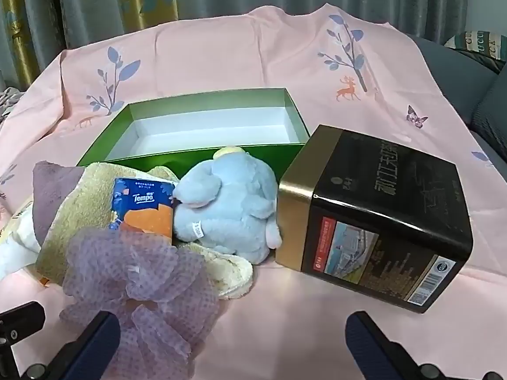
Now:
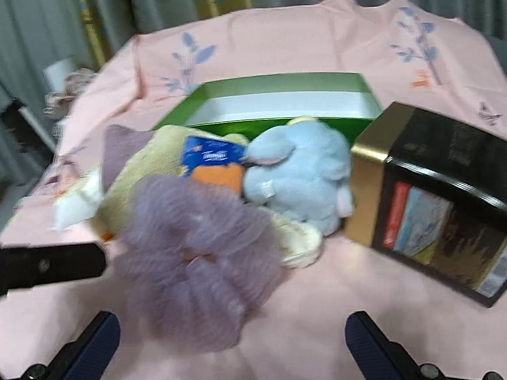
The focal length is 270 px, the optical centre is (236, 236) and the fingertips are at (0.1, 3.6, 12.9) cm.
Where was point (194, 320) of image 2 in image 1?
[146, 363]
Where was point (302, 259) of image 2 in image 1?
[237, 291]
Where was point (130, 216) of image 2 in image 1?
[70, 270]
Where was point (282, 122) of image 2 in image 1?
[208, 154]
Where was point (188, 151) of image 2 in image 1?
[118, 194]
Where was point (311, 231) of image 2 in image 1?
[242, 262]
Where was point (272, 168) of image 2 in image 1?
[201, 210]
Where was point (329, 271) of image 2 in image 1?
[263, 298]
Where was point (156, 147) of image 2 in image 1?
[86, 189]
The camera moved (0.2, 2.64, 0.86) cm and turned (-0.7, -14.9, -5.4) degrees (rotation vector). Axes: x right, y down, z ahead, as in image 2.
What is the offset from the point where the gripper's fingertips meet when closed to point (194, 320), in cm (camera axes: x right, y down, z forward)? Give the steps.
In image 1: (146, 363)
Lens distortion: too large to triangulate
Depth ≈ 15.9 cm
Right of the camera ≈ -2.6 cm
Down from the camera ≈ 5.1 cm
Offset = (right, down, depth) − fingertips = (-2.6, 5.1, 15.9) − (0.1, 3.6, 12.9) = (-2.7, 1.5, 3.0) cm
Between the fingers? no
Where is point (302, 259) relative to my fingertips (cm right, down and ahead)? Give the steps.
In image 1: (237, 291)
Lens distortion: small
Corrected for the turn = (237, 291) rotated by (0.7, 14.9, 5.4) degrees = (303, 293)
Shift in y = 293 − 259 = 34 px
Pixels from centre = 293 − 236 = 57 px
Depth = (focal length × move down − pixels from centre × move ahead) / shift = (270 × 2.64 − 57 × 0.86) / 34 = (712.8 − 49.02) / 34 = 663.78 / 34 = 19.5 cm
Right of the camera = (x − centre x) × depth / focal length = (302 − 236) × 19.5 / 270 = 4.8 cm
Down from the camera = (y − centre y) × depth / focal length = (259 − 236) × 19.5 / 270 = 1.7 cm
Offset = (right, down, depth) − fingertips = (4.8, 1.7, 19.5) − (0.1, 3.6, 12.9) = (4.7, -1.9, 6.6) cm
Between the fingers? no
